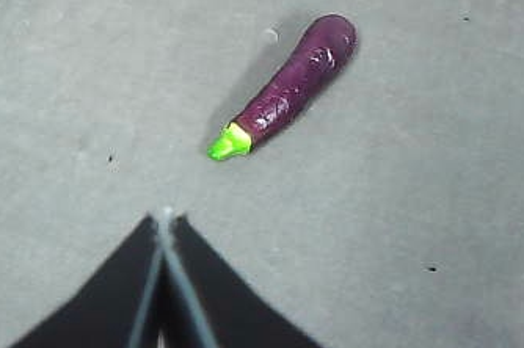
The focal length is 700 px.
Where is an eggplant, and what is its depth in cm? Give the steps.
Location: (325, 46)
Edges: (269, 81), (302, 108)
Size in pixels = √((302 - 269)² + (108 - 81)²) = 43 px
True size ≈ 3.3 cm
Depth = focal length × true size / size in pixels = 700 × 3.3 / 43 = 53.7 cm
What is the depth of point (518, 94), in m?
0.595
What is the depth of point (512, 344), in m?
0.485
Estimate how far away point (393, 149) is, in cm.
55.9
